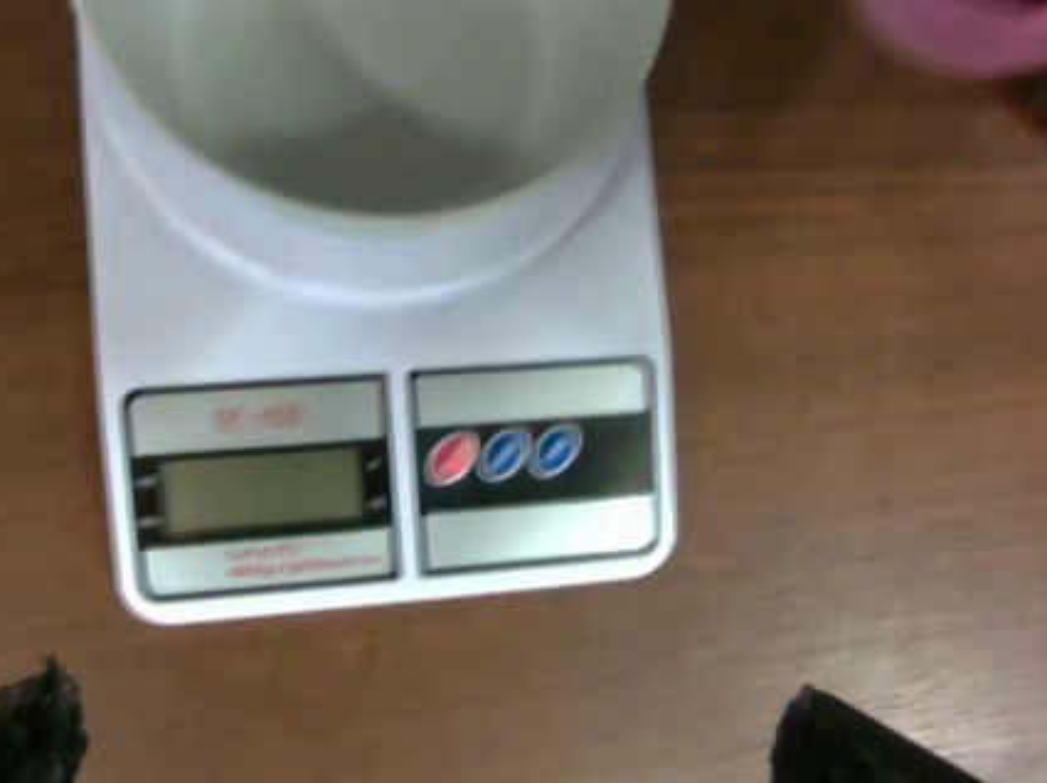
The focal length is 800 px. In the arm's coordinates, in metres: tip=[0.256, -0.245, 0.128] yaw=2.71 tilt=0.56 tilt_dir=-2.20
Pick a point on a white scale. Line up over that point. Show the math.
White scale: at (390, 469)
Going straight down, the gripper lands at: (381, 609)
Error right in the image ≈ 0.001 m
Error up in the image ≈ 0.038 m
Image right, in the arm's axes = (cos(yaw), sin(yaw)) = (cos(2.71), sin(2.71)) = (-0.908, 0.418)
Image up, in the arm's axes = (-sin(yaw), cos(yaw)) = (-0.418, -0.908)
Move = error right × image right + error up × image up = 0.001 × (-0.908, 0.418) + 0.038 × (-0.418, -0.908) = (-0.017, -0.034) m
New position = tip + move = (0.256, -0.245) + (-0.017, -0.034) = (0.239, -0.279) m
Length of the move = √((-0.017)² + (-0.034)²) = 0.038 m
Lined up to begin with (within 0.02 m)? 0.038 ≥ 0.02, so no
